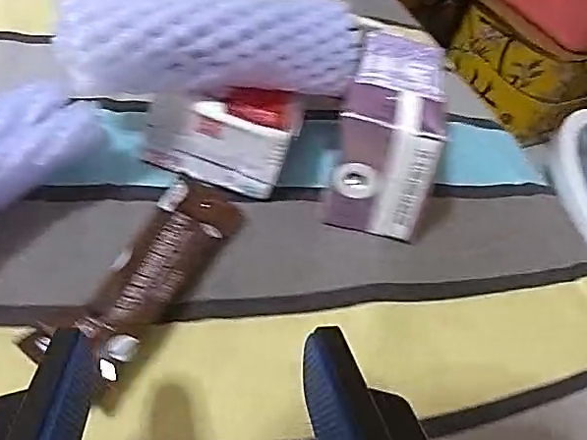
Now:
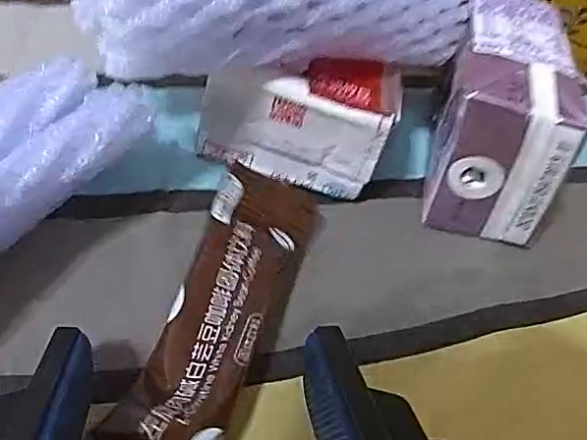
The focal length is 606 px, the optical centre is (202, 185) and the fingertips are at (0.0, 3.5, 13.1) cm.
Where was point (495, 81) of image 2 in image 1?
[370, 104]
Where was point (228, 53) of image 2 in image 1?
[162, 80]
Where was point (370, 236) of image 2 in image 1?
[278, 228]
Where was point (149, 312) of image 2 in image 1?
[96, 265]
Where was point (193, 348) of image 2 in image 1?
[126, 289]
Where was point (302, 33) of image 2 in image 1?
[218, 67]
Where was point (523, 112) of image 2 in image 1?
[388, 126]
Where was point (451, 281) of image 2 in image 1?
[340, 264]
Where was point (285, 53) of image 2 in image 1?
[205, 82]
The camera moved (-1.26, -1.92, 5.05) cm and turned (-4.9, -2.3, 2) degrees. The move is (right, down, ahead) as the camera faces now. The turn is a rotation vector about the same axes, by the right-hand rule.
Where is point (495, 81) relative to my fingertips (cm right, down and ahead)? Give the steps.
Match in image 1: (370, 104)
Lens distortion: too large to triangulate
Depth ~ 14.2 cm
Right of the camera ~ 7.6 cm
Down from the camera ~ -2.7 cm
Offset = (right, down, depth) - fingertips = (7.6, -2.7, 14.2) - (0.0, 3.5, 13.1) = (7.6, -6.2, 1.1) cm
Between the fingers? no
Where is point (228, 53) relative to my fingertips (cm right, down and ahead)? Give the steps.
Match in image 1: (162, 80)
Lens distortion: small
Without the rotation = (162, 80) rotated by (4.9, 2.3, -2) degrees = (181, 27)
Disparity in x = 181 - 228 = -47 px
Pixels from centre = 181 - 202 = -21 px
Depth = (focal length * move right - pixels from centre * move ahead) / disparity = (606 * (-1.26) - (-21) * 5.05) / (-47) = (-763.56 - (-106.05)) / (-47) = -657.51 / (-47) = 14.0 cm
Right of the camera = (x - centre x) * depth / focal length = (228 - 202) * 14.0 / 606 = 0.6 cm
Down from the camera = (y - centre y) * depth / focal length = (53 - 185) * 14.0 / 606 = -3.0 cm
Offset = (right, down, depth) - fingertips = (0.6, -3.0, 14.0) - (0.0, 3.5, 13.1) = (0.6, -6.5, 0.9) cm
Between the fingers? no
